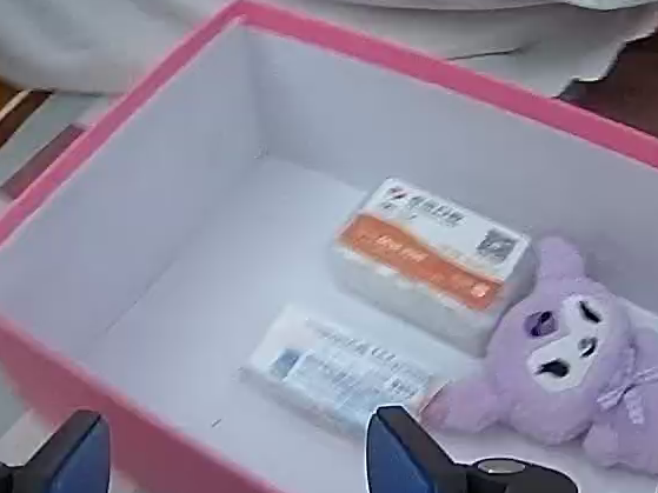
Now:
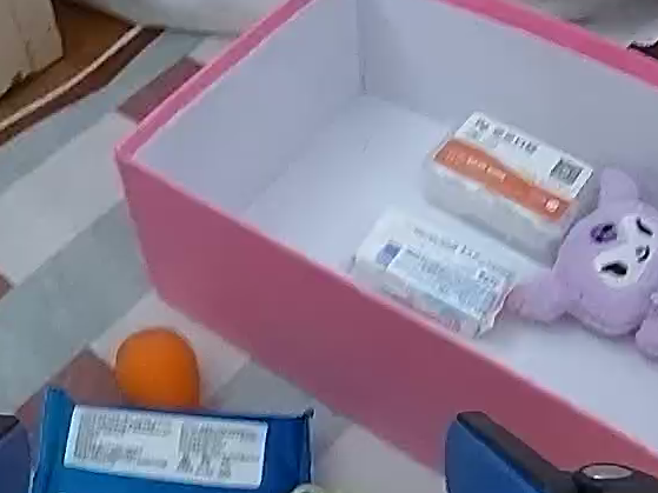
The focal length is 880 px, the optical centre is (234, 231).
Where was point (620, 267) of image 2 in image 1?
[561, 366]
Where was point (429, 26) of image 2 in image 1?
[327, 81]
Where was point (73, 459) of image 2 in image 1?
out of view
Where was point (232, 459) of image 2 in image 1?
out of view
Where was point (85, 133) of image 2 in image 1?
out of view
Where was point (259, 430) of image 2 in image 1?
out of view
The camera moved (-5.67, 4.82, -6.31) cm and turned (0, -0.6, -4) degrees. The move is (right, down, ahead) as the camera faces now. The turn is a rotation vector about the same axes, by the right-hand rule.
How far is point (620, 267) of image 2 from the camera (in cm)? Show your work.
In image 1: (561, 366)
Lens distortion: too large to triangulate
Depth by eye: about 41.1 cm
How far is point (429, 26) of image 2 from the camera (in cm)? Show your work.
In image 1: (327, 81)
Lens distortion: too large to triangulate
Depth by eye: about 48.9 cm
